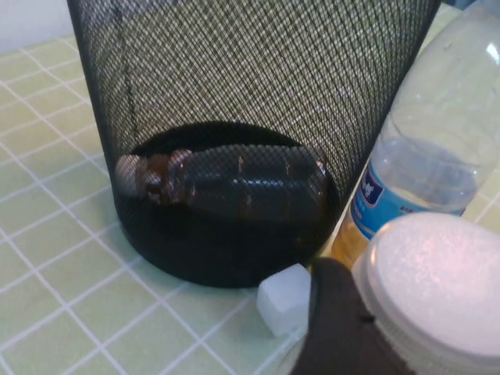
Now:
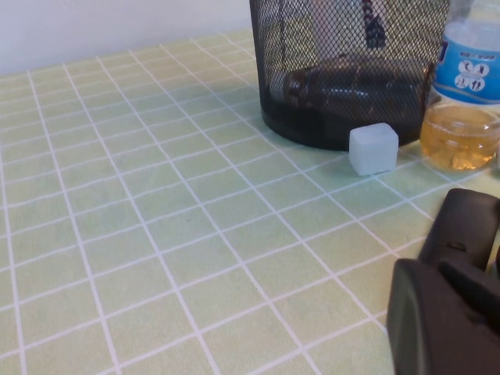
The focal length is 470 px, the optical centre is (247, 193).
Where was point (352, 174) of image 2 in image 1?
[266, 334]
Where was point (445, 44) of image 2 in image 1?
[379, 188]
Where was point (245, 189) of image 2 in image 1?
out of view
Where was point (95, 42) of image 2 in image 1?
out of view
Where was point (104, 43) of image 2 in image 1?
out of view
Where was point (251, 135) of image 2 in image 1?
[113, 270]
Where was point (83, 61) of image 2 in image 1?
out of view
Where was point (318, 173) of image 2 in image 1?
[223, 339]
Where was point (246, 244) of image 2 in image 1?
out of view
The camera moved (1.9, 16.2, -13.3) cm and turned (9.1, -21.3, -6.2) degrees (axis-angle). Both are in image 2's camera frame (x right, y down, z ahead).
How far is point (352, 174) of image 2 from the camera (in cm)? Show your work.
Match in image 1: (266, 334)
Lens distortion: small
Without the rotation = (266, 334) rotated by (-9.1, 21.3, 6.2) degrees = (437, 450)
Parallax in y = 450 − 174 = 276 px
Pixels from centre = 450 − 193 = 257 px
Depth = (focal length × move down − pixels from centre × move ahead) ÷ parallax = (470 × 16.2 − 257 × (-13.3)) ÷ 276 = (7614 − (-3418.1)) ÷ 276 = 11032.1 ÷ 276 = 40.0 cm
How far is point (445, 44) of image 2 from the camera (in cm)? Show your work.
Match in image 1: (379, 188)
Lens distortion: small
Without the rotation = (379, 188) rotated by (-9.1, 21.3, 6.2) degrees = (600, 299)
Parallax in y = 299 − 44 = 255 px
Pixels from centre = 299 − 193 = 106 px
Depth = (focal length × move down − pixels from centre × move ahead) ÷ parallax = (470 × 16.2 − 106 × (-13.3)) ÷ 255 = (7614 − (-1409.8)) ÷ 255 = 9023.8 ÷ 255 = 35.4 cm
